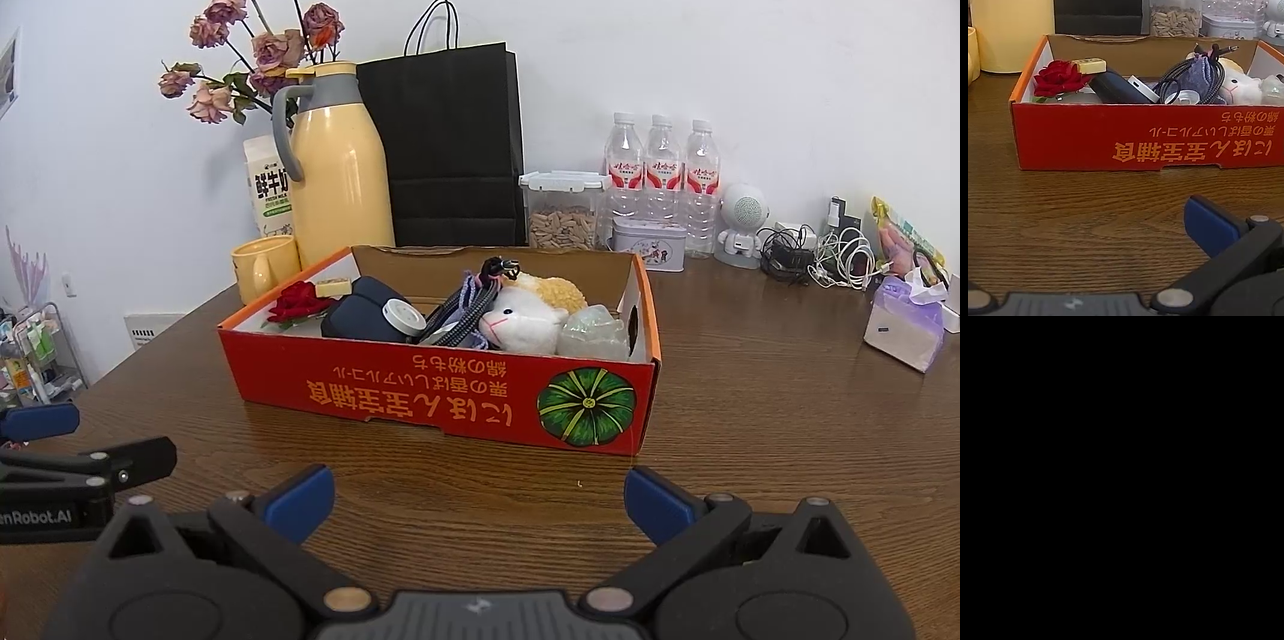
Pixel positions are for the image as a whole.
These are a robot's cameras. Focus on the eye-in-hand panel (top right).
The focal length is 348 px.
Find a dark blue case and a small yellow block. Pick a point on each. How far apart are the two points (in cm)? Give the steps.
Dark blue case: at (1117, 88), depth ≈ 33.2 cm
Small yellow block: at (1089, 65), depth ≈ 35.3 cm
Difference in the image plane ≈ 3.5 cm
Depth difference = 35.3 - 33.2 = 2.1 cm
Distance = sqrt(difference in the image plane^2 + depth difference^2) = sqrt(3.5^2 + 2.1^2) = 4.1 cm
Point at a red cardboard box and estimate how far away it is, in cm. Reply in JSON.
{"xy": [1175, 137], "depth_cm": 29.3}
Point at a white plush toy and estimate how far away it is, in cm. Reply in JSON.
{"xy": [1240, 84], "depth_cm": 34.3}
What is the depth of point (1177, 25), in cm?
63.9
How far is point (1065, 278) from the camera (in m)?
0.214
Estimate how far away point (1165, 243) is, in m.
0.237
